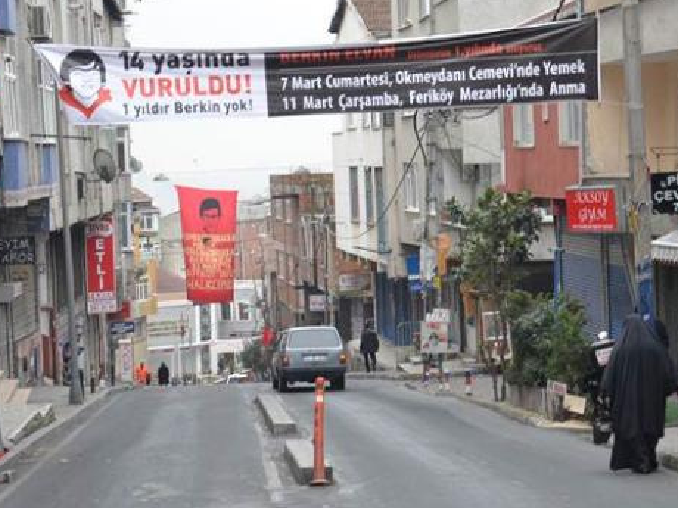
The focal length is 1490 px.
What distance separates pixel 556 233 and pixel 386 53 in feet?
53.9

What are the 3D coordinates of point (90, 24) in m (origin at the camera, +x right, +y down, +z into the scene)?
(-8.41, -7.79, 50.44)

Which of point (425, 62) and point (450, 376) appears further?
point (450, 376)

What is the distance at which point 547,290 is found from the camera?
134ft

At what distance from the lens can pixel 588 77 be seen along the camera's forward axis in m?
18.2

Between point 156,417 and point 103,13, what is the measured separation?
3113cm

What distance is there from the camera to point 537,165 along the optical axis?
3319 centimetres

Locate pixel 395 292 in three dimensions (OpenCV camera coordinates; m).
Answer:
(2.09, 1.41, 54.60)

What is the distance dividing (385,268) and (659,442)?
1391 inches

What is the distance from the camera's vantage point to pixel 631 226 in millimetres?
17546

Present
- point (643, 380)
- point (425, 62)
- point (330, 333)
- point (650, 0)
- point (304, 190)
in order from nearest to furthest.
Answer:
point (643, 380) → point (425, 62) → point (650, 0) → point (330, 333) → point (304, 190)

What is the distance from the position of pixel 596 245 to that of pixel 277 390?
432 inches

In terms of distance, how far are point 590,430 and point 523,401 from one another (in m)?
4.94

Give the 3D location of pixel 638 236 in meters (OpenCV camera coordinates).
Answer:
(3.39, -0.20, 16.72)

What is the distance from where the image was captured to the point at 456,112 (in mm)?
40397

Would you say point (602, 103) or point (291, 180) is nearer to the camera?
point (602, 103)

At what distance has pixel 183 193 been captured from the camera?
46.3 m

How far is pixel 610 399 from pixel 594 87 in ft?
15.5

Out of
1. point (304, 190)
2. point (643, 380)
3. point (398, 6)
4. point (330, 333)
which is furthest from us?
point (304, 190)

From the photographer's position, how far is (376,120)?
170 feet

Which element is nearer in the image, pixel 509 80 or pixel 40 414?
pixel 509 80

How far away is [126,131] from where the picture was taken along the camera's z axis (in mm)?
62373

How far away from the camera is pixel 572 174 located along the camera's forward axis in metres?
30.4
